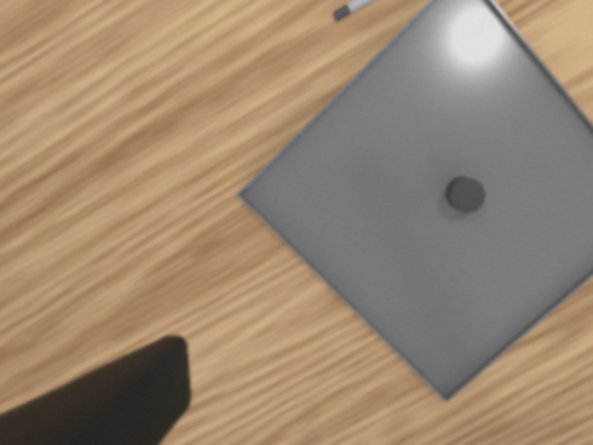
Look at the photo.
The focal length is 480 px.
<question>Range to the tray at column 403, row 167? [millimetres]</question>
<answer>393 millimetres or so.</answer>
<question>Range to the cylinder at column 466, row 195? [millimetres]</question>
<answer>363 millimetres or so.</answer>
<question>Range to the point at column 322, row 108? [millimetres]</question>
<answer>389 millimetres or so.</answer>
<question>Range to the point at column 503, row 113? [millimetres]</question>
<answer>375 millimetres or so.</answer>
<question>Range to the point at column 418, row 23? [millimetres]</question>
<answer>377 millimetres or so.</answer>
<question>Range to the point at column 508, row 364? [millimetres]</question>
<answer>405 millimetres or so.</answer>
